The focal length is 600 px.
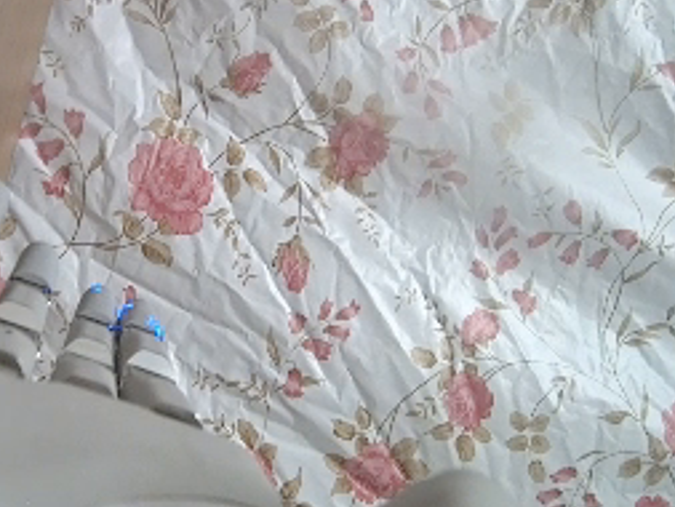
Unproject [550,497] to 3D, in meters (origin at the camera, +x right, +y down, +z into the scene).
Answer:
(0.185, 0.209, 0.634)

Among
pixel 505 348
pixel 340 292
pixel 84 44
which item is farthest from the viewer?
pixel 505 348

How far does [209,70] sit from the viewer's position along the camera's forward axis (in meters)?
0.530

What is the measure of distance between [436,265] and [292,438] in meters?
0.201

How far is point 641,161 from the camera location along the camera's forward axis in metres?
0.680

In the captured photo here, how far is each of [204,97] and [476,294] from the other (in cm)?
30.7

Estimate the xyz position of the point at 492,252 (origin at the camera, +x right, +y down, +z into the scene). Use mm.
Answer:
(135, -2, 628)

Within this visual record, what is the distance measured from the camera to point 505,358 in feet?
2.033

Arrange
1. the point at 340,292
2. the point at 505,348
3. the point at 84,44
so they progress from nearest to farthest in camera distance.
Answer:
the point at 84,44 < the point at 340,292 < the point at 505,348

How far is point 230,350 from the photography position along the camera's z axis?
53.0cm

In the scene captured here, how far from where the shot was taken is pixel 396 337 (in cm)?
58.0

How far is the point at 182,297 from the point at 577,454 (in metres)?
0.393

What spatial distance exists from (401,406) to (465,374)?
0.066 meters

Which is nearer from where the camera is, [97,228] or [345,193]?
[97,228]

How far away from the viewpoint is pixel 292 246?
55.3 cm

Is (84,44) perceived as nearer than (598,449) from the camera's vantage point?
Yes

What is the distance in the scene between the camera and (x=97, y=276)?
19.29 inches

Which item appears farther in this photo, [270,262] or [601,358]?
[601,358]

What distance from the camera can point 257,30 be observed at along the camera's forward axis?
538mm

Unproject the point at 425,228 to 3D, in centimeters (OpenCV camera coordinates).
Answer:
(7.4, -2.2, 60.4)

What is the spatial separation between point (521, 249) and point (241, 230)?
26.9 cm

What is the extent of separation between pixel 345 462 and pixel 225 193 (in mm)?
252

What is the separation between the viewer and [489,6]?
2.019 ft
